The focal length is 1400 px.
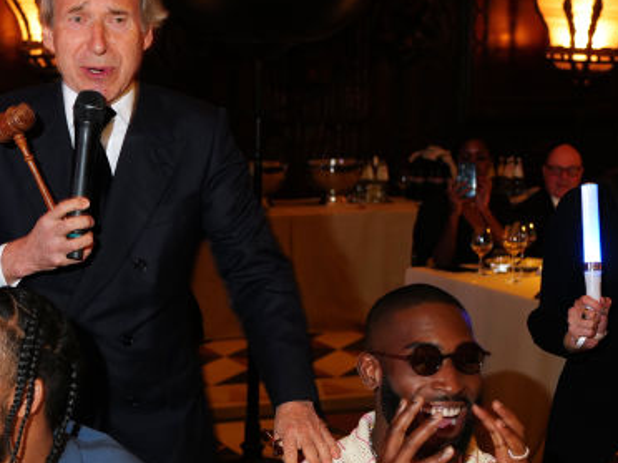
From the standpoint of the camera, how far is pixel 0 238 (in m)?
2.76

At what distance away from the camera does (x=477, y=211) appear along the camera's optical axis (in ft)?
21.4

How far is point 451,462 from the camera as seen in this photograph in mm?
2008

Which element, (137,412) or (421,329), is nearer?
(421,329)

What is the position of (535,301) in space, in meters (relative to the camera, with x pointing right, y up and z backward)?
(0.86, -0.27, -5.38)

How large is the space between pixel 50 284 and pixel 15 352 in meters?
0.66

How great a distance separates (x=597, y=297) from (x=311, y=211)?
524 centimetres

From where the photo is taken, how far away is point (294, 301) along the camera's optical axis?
2790 millimetres

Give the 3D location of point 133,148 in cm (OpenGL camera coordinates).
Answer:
(-34, 16, -273)

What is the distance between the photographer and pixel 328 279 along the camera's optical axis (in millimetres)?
8509

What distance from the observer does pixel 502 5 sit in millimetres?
9710

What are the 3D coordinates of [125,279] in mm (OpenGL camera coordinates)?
(-356, -93, -2703)

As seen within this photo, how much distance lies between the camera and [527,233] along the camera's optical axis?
6045mm

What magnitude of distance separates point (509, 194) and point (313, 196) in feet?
7.99

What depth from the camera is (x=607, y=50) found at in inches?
321

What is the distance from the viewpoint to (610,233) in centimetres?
335

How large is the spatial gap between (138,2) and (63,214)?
1.65 feet

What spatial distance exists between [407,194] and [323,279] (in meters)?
1.10

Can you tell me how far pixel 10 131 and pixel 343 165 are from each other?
6.35 m
